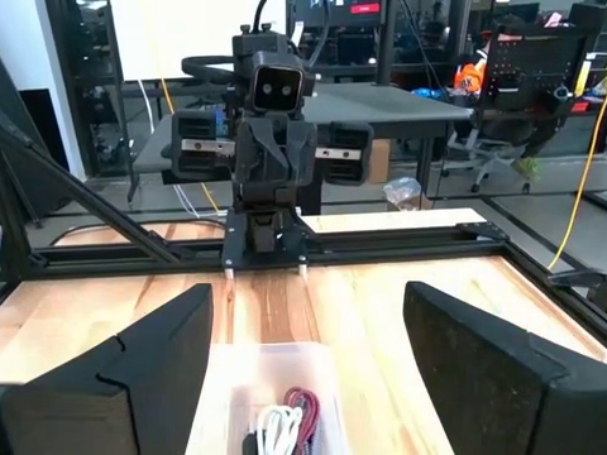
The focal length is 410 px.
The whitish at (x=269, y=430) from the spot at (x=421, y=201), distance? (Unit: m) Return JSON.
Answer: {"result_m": 2.39}
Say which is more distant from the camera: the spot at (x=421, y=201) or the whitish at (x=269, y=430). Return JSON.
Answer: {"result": "spot at (x=421, y=201)"}
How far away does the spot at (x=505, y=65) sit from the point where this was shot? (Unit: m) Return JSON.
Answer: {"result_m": 2.06}
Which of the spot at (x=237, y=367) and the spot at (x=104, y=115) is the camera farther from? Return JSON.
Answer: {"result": "spot at (x=104, y=115)"}
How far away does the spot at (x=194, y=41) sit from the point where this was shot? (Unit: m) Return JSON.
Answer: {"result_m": 2.72}
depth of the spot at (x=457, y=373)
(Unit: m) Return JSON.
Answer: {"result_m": 0.08}
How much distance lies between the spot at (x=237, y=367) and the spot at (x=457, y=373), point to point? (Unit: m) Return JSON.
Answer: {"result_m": 0.33}
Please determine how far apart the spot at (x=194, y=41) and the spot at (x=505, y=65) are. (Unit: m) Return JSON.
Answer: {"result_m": 1.90}
